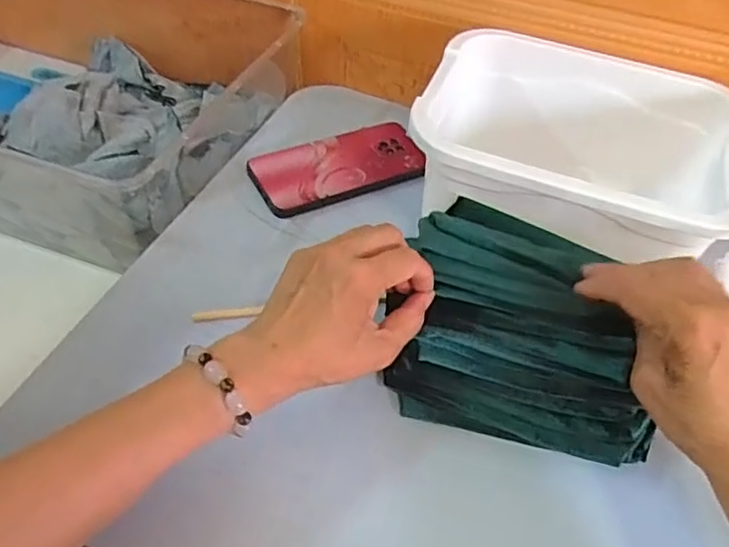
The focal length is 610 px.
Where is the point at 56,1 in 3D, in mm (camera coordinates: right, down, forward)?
(-339, -300, 685)

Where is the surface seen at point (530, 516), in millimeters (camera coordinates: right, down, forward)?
(108, 158, 389)

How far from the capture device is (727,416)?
0.295 m

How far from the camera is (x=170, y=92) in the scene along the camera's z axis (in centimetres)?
67.9

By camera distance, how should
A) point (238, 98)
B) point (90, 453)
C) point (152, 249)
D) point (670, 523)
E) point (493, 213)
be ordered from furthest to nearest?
point (238, 98), point (152, 249), point (493, 213), point (670, 523), point (90, 453)

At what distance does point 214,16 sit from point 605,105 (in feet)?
1.375

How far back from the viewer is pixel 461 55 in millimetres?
508

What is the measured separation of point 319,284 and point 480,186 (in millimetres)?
157

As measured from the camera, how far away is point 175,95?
0.679 m

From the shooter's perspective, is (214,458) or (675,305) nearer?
(675,305)

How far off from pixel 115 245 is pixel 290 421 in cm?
25.6

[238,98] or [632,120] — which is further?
[238,98]

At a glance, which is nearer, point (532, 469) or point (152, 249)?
point (532, 469)

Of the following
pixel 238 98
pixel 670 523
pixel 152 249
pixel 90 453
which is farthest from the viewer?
pixel 238 98

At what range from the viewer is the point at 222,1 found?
2.097ft

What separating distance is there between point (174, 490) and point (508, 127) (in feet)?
1.351

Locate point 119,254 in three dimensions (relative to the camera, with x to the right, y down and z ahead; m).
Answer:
(-0.216, -0.016, 0.548)

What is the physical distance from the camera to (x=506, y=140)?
0.569 m

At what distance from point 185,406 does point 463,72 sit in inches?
14.11

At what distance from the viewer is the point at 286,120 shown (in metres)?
0.622

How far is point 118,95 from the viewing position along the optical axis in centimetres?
66.0

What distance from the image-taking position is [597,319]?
36.7 cm

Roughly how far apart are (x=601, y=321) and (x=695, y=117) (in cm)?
23.5
